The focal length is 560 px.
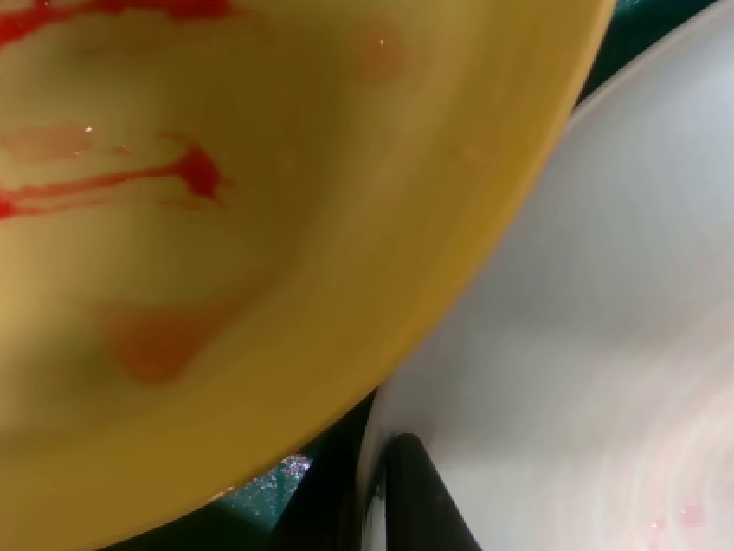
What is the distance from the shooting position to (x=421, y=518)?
0.216ft

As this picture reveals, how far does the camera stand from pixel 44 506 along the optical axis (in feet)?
0.280

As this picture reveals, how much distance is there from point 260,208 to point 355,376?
0.095 feet

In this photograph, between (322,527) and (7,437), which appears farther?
(7,437)

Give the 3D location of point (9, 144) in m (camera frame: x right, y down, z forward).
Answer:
(-0.048, -0.018, 0.075)

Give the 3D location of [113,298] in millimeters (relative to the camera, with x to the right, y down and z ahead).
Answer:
(-37, 3, 82)

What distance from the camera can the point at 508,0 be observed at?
73mm

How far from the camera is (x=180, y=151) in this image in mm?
76

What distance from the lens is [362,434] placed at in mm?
97

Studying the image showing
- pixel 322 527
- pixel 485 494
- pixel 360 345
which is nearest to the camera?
pixel 322 527

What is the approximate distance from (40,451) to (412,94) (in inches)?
3.07

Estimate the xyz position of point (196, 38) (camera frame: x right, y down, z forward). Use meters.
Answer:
(-0.022, -0.030, 0.071)

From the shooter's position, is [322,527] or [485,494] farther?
[485,494]

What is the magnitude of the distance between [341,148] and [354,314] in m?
0.024

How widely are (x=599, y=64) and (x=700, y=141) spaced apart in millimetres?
21

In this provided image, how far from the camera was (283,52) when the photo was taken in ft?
0.238

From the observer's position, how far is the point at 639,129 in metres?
0.082

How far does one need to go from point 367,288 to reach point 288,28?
0.037m

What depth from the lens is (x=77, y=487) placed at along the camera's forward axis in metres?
0.086

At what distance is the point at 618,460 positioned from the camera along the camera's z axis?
0.348ft

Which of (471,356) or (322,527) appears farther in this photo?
(471,356)

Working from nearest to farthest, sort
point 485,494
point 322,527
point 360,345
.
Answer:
point 322,527 < point 360,345 < point 485,494
